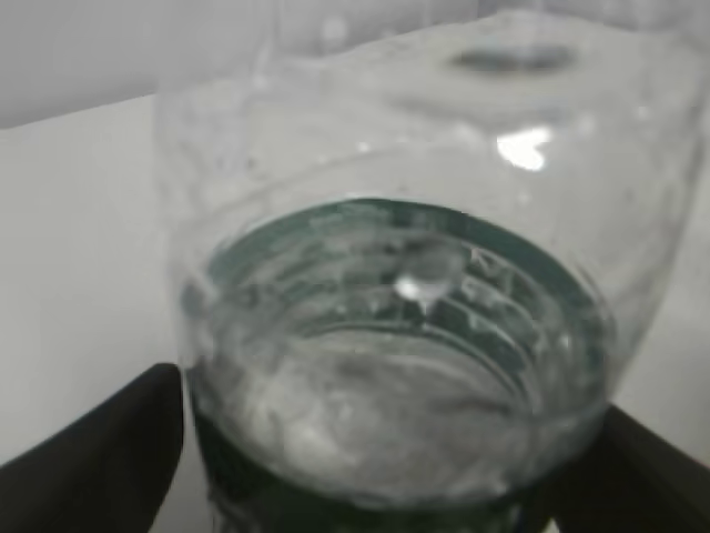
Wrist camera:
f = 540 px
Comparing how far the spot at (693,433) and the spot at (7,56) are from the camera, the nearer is the spot at (693,433).
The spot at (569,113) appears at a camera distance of 39.2 cm.
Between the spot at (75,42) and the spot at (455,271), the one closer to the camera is the spot at (455,271).
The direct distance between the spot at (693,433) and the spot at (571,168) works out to 18.5 cm.
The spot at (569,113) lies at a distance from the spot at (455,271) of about 23.0 cm.
